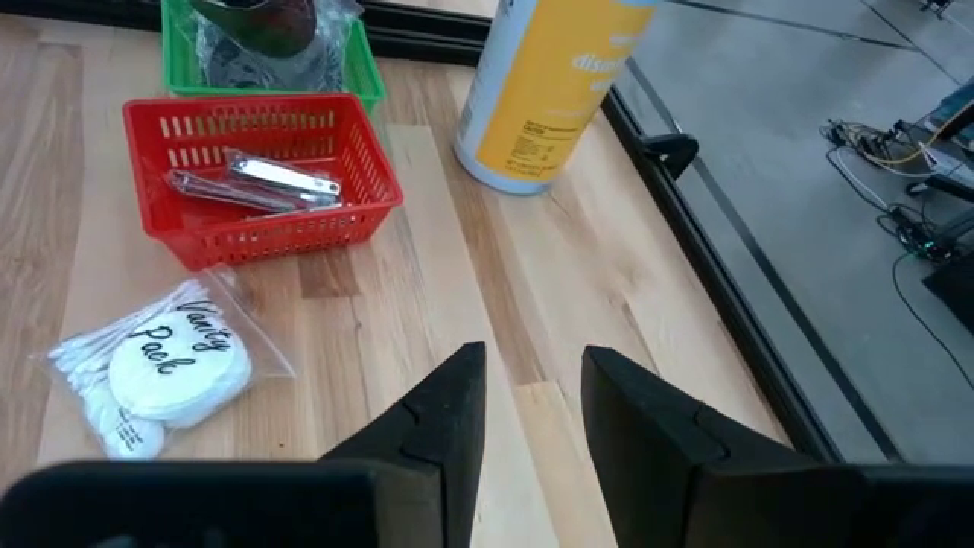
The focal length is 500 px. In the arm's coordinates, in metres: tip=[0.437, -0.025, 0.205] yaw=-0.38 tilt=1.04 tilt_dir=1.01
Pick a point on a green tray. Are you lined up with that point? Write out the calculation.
Green tray: at (180, 66)
Where the gripper would land if it went straight down: (391, 537)
Offset right in the picture ≈ -0.198 m
Offset up in the picture ≈ 0.288 m
Picture right, in the arm's axes = (cos(yaw), sin(yaw)) = (cos(-0.38), sin(-0.38)) = (0.929, -0.371)
Picture up, in the arm's axes = (-sin(yaw), cos(yaw)) = (0.371, 0.929)
Move = offset right * picture right + offset up * picture up = -0.198 * (0.929, -0.371) + 0.288 * (0.371, 0.929) = (-0.077, 0.341) m
Goal = tip + move = (0.437, -0.025) + (-0.077, 0.341) = (0.360, 0.316) m
Length of the move = sqrt((-0.077)^2 + 0.341^2) = 0.350 m
Lined up (within 0.02 m)? 0.350 >= 0.02, so no
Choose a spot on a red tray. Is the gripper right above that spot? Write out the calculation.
Red tray: at (306, 130)
Where the gripper would land if it went straight down: (391, 537)
Offset right in the picture ≈ -0.105 m
Offset up in the picture ≈ 0.275 m
Picture right, in the arm's axes = (cos(yaw), sin(yaw)) = (cos(-0.38), sin(-0.38)) = (0.929, -0.371)
Picture up, in the arm's axes = (-sin(yaw), cos(yaw)) = (0.371, 0.929)
Move = offset right * picture right + offset up * picture up = -0.105 * (0.929, -0.371) + 0.275 * (0.371, 0.929) = (0.004, 0.294) m
Goal = tip + move = (0.437, -0.025) + (0.004, 0.294) = (0.441, 0.269) m
Length of the move = sqrt(0.004^2 + 0.294^2) = 0.294 m
Lined up (within 0.02 m)? 0.294 >= 0.02, so no
